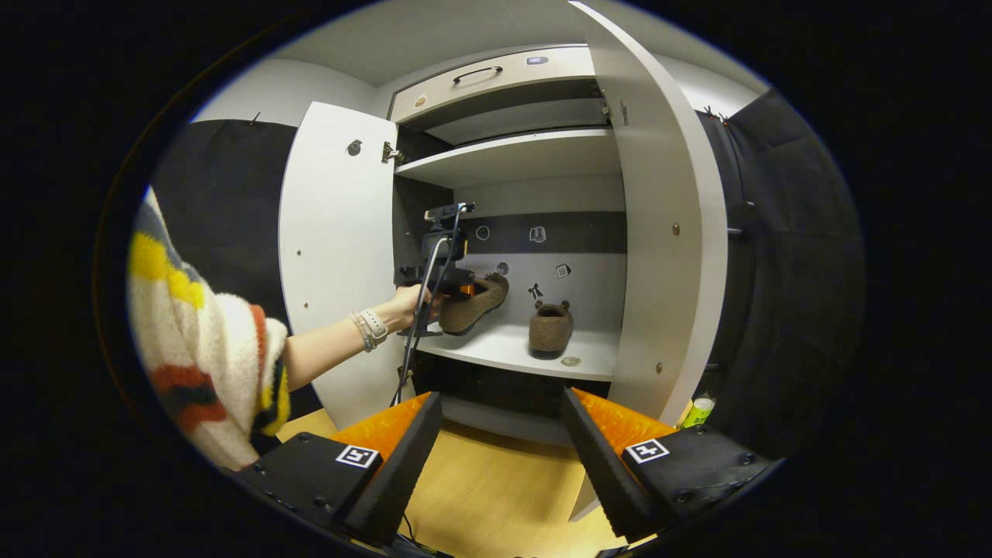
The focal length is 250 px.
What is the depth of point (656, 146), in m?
0.13
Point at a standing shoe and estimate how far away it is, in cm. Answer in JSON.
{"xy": [550, 329], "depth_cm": 46.4}
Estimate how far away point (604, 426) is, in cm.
9.1
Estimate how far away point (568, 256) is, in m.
0.63
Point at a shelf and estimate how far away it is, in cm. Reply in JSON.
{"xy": [504, 353], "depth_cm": 47.6}
